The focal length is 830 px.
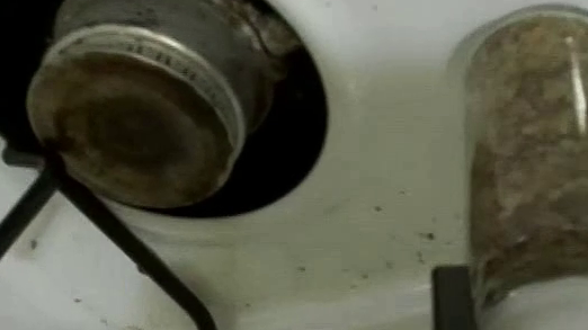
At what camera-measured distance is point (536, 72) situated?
0.19 m

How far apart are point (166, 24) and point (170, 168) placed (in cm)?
4.3

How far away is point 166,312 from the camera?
329 mm

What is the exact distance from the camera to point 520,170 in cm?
16.6

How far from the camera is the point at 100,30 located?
9.45 inches

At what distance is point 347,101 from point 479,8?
0.162 feet

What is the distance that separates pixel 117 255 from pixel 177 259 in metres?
0.02

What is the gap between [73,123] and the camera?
25.2 cm

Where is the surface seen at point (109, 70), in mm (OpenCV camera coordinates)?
(-49, -25, 236)

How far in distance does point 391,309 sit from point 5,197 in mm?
138

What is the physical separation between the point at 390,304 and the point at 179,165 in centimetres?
9.4

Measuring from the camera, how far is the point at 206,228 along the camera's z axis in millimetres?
293

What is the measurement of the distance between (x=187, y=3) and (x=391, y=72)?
0.198 feet

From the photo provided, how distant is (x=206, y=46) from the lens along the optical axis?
24.3 cm

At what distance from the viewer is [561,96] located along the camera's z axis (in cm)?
17.9

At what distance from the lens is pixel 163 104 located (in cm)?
24.0

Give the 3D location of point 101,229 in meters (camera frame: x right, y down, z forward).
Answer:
(-0.064, 0.022, 0.293)

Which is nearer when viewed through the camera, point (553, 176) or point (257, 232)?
point (553, 176)

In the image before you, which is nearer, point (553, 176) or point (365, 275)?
point (553, 176)

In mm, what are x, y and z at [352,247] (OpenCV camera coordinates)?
(20, 29, 287)
